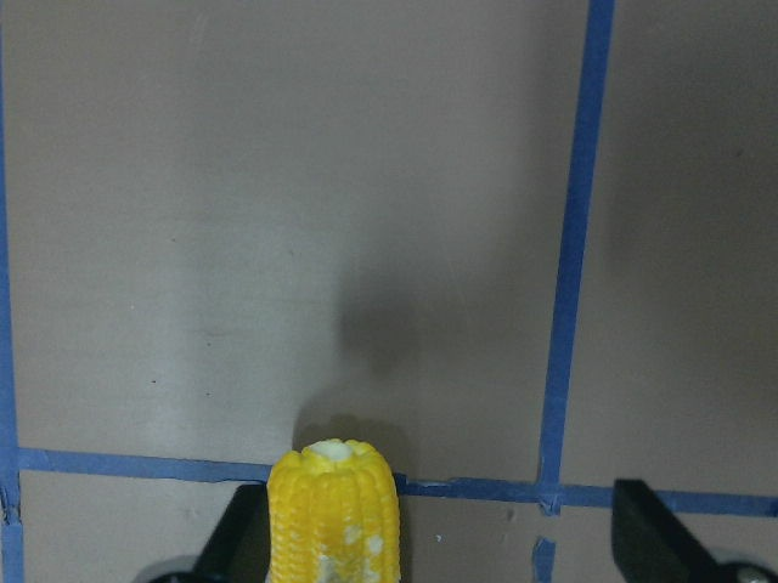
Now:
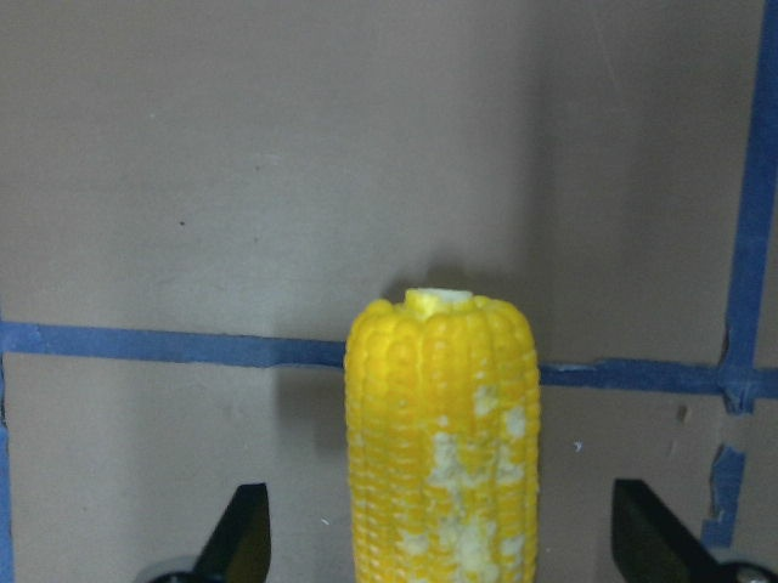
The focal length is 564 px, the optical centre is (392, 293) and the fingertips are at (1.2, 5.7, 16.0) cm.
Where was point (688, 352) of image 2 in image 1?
[514, 474]
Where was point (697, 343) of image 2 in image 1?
[520, 467]
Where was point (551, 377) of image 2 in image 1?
[419, 490]
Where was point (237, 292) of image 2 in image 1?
[194, 429]
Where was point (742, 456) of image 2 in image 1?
[553, 544]
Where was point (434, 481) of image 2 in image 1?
out of view
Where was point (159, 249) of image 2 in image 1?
[137, 399]
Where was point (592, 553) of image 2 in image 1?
out of view
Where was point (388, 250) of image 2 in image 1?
[303, 403]
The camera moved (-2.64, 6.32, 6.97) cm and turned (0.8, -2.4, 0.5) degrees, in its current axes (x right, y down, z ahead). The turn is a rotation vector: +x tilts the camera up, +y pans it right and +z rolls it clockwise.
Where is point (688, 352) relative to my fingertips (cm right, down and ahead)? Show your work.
In image 1: (514, 474)
Lens distortion: small
Corrected for the turn = (514, 474) rotated by (-0.8, 2.4, -0.5) degrees = (541, 483)
Shift in x = 541 - 688 = -147 px
Pixels from centre = 541 - 392 = 149 px
Depth = (focal length * move right - pixels from centre * move ahead) / shift = (564 * (-2.64) - 149 * 6.97) / (-147) = (-1488.96 - 1038.53) / (-147) = -2527.49 / (-147) = 17.2 cm
Right of the camera = (x - centre x) * depth / focal length = (688 - 392) * 17.2 / 564 = 9.0 cm
Down from the camera = (y - centre y) * depth / focal length = (352 - 293) * 17.2 / 564 = 1.8 cm
From the fingertips = (right, down, depth) - fingertips = (9.0, 1.8, 17.2) - (1.2, 5.7, 16.0) = (7.8, -3.9, 1.2) cm
Would closing now pinch that exact spot? no
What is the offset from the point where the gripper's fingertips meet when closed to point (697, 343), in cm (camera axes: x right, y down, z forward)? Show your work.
In image 1: (520, 467)
Lens distortion: small
Corrected for the turn = (520, 467) rotated by (-0.8, 2.4, -0.5) degrees = (547, 476)
Shift in x = 547 - 697 = -150 px
Pixels from centre = 547 - 392 = 155 px
Depth = (focal length * move right - pixels from centre * move ahead) / shift = (564 * (-2.64) - 155 * 6.97) / (-150) = (-1488.96 - 1080.35) / (-150) = -2569.31 / (-150) = 17.1 cm
Right of the camera = (x - centre x) * depth / focal length = (697 - 392) * 17.1 / 564 = 9.2 cm
Down from the camera = (y - centre y) * depth / focal length = (343 - 293) * 17.1 / 564 = 1.5 cm
From the fingertips = (right, down, depth) - fingertips = (9.2, 1.5, 17.1) - (1.2, 5.7, 16.0) = (8.0, -4.2, 1.1) cm
Would closing now pinch that exact spot? no
